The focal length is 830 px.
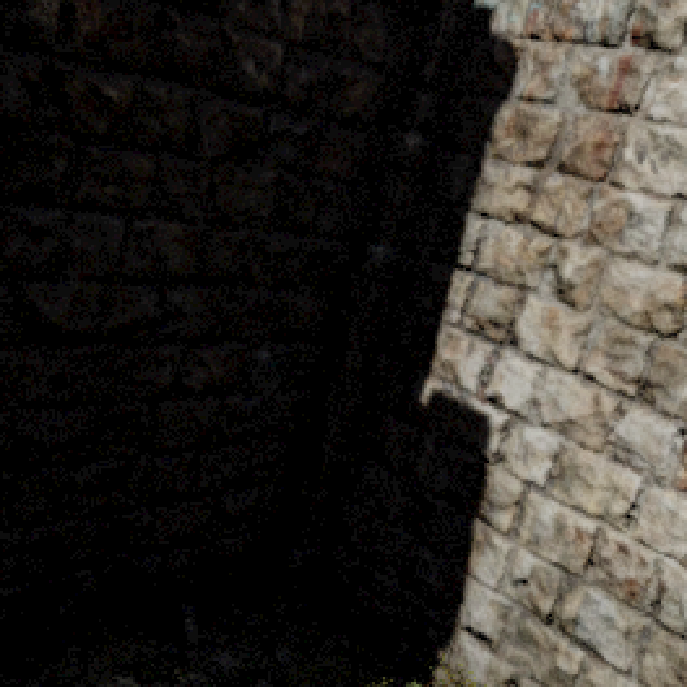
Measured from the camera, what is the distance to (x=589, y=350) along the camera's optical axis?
627cm

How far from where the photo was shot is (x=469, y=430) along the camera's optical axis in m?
6.97

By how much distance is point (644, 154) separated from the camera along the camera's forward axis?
19.8 ft

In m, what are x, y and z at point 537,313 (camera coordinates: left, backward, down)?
(-1.50, -6.57, -0.23)

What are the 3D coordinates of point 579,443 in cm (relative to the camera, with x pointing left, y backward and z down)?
(-175, -630, 75)

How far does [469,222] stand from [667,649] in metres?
3.55

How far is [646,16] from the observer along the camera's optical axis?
6.07m

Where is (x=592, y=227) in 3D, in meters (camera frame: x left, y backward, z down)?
(-1.84, -6.29, -0.86)

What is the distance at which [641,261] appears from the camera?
19.8ft

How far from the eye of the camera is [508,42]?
6843mm

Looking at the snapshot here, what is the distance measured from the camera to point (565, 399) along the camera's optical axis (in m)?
6.38

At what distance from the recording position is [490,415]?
22.4 ft

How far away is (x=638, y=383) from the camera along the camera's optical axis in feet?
19.7

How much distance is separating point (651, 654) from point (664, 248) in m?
2.85
